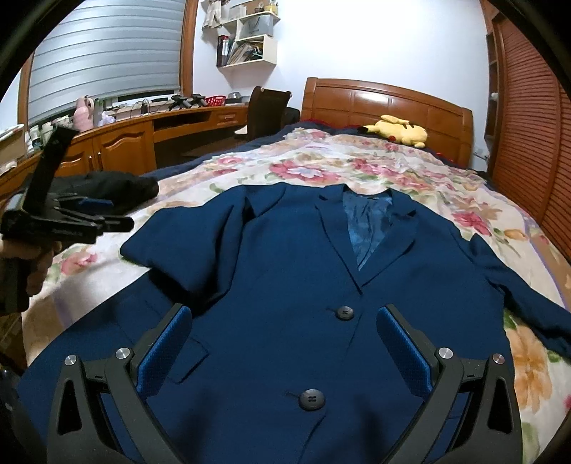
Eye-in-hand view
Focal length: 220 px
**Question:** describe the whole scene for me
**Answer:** A bedroom seen past gripper hardware, with a dark navy jacket spread out over a bed. Behind it are a wooden headboard, a wooden desk by a window with blinds, and small wall shelves. A yellow soft item sits near the head of the bed.

**Question:** Compute the norm of the vector from the yellow plush toy seen at (400,131) to the floral blanket seen at (321,167).
**Answer:** 94.7 cm.

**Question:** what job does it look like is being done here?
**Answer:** Probably handling or folding a garment laid out on the bed.

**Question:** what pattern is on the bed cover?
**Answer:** pink and red floral on a pale background

